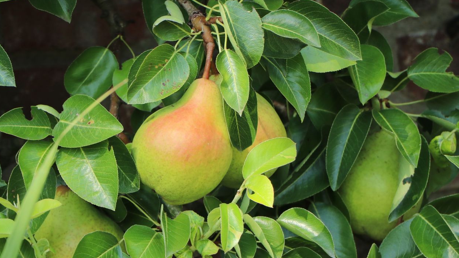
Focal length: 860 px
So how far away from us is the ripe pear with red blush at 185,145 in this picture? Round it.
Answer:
61 centimetres or so.
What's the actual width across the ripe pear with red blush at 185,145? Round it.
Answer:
7 centimetres, roughly.
